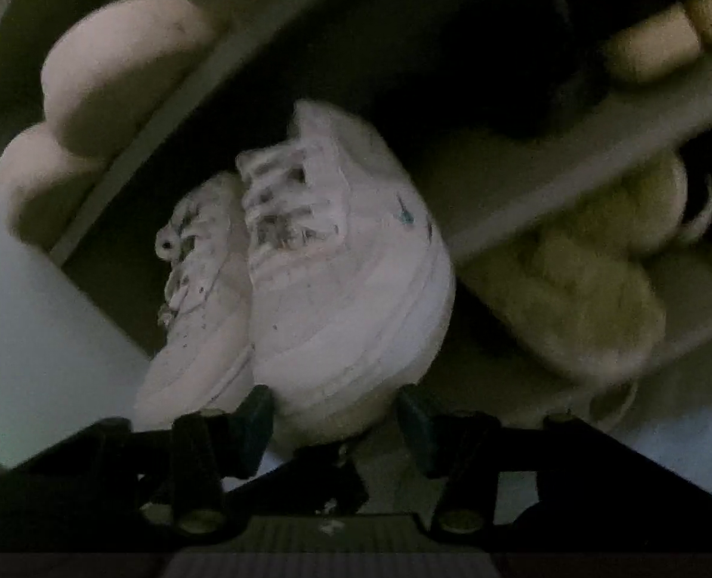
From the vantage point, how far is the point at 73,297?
0.912 feet

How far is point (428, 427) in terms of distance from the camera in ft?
0.306

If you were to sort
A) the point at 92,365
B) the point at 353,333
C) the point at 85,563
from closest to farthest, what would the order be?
the point at 85,563 < the point at 353,333 < the point at 92,365

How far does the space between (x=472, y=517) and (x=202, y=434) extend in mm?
52

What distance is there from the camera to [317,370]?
140mm

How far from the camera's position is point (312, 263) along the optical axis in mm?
152

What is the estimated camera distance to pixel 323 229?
154 mm

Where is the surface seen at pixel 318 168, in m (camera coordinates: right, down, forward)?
(-0.014, -0.045, 0.162)

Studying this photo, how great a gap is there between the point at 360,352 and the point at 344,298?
0.060ft

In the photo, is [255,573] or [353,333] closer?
[255,573]

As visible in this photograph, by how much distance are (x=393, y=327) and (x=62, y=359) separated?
25.5 centimetres

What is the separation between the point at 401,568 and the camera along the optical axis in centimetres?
5.0

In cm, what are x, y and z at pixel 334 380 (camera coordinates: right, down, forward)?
(-0.7, 2.9, 14.0)

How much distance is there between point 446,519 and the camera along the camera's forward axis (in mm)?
60

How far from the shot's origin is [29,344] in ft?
0.818

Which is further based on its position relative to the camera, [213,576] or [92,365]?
[92,365]

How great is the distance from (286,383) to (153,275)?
0.783 feet

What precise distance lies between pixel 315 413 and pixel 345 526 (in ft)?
0.278

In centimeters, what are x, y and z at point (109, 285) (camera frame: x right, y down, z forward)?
(-18.7, -0.4, 30.2)

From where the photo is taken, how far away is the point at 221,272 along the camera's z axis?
0.189 m

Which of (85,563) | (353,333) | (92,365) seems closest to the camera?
(85,563)

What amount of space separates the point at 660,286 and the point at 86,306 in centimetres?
40.4

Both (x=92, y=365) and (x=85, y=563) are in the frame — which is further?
(x=92, y=365)
